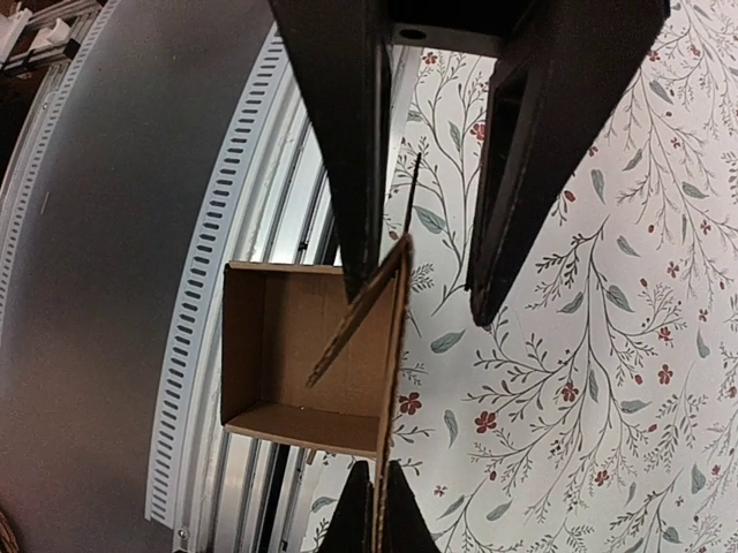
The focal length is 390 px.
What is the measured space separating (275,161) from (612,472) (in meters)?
0.41

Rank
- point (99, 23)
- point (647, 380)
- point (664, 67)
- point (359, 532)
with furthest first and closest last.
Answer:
1. point (99, 23)
2. point (664, 67)
3. point (647, 380)
4. point (359, 532)

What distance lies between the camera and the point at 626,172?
297 millimetres

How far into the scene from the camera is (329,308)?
11.06 inches

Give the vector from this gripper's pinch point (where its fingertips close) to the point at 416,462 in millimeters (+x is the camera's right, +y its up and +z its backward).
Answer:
(36, -101, -201)

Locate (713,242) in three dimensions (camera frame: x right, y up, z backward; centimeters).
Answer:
(32.5, 3.0, -27.4)

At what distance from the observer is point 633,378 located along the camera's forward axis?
10.81 inches

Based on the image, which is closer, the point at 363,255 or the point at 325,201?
the point at 363,255

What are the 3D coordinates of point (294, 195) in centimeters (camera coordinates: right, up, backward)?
(-6.7, 7.0, -33.9)

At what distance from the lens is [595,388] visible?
279mm

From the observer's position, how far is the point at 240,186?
348 millimetres

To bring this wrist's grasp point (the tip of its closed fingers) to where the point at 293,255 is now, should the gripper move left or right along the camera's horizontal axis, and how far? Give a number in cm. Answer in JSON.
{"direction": "left", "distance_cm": 6.7}

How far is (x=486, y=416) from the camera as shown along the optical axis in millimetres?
291

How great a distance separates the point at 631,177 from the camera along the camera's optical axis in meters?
0.30

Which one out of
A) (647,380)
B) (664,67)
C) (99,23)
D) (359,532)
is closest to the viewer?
(359,532)

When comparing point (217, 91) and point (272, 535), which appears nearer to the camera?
point (272, 535)

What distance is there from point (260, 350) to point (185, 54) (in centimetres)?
37.0

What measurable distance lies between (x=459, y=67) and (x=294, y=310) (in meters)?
0.27

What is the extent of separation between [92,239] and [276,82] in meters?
0.27

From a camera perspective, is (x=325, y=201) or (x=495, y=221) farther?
(x=325, y=201)

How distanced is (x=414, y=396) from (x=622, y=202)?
24.7 centimetres

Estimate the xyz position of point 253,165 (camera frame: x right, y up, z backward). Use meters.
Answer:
(-0.110, 0.102, -0.349)

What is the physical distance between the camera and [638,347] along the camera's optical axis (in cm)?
27.7

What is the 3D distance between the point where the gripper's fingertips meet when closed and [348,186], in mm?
72

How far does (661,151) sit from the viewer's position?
29.3 cm

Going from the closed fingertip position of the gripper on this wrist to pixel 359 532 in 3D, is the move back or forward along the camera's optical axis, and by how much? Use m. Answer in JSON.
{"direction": "back", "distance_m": 0.030}

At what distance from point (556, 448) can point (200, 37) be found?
0.57m
